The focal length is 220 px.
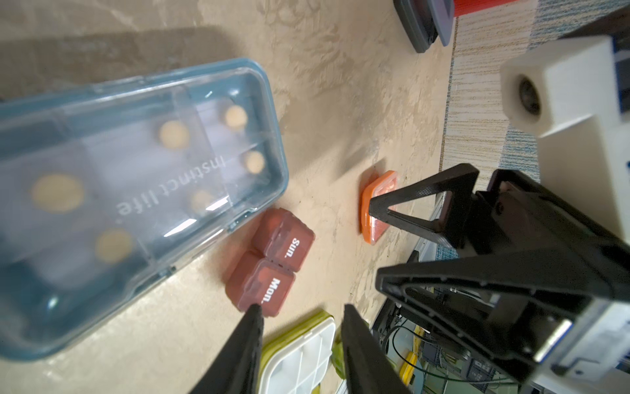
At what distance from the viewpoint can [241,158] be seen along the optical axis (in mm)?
111

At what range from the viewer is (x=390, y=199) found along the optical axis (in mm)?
165

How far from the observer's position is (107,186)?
0.080m

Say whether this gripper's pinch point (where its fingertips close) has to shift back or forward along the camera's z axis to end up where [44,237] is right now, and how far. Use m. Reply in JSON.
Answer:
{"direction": "back", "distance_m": 0.025}

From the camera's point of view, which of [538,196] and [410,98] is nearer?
[538,196]

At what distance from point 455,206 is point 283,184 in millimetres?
128

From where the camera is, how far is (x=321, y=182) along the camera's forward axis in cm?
18.2

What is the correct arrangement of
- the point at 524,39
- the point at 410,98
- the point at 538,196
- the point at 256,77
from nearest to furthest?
the point at 256,77
the point at 538,196
the point at 410,98
the point at 524,39

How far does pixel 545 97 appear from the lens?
8.5cm

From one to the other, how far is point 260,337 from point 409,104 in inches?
12.36

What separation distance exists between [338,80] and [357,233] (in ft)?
0.503

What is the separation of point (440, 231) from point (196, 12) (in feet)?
0.640

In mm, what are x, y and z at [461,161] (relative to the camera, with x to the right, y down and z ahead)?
(388, -69, 541)

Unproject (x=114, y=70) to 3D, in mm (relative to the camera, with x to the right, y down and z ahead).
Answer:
(-67, -40, 77)

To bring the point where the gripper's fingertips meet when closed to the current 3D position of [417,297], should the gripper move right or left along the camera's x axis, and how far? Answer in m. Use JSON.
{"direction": "right", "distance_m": 0.065}

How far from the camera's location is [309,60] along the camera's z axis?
148mm

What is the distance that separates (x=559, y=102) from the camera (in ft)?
0.277

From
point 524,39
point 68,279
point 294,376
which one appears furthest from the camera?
point 524,39

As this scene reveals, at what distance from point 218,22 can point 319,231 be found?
0.150 meters

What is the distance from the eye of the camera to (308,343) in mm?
184

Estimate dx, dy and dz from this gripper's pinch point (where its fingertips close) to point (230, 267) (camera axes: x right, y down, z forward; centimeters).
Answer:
(-4.4, -0.8, 3.6)

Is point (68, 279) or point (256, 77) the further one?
point (256, 77)

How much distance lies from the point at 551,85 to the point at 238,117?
0.127 m

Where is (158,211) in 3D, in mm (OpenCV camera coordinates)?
(-60, 8, 91)

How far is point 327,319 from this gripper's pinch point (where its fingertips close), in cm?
13.5

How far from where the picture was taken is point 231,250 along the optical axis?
0.426ft

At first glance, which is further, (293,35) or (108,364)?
(293,35)
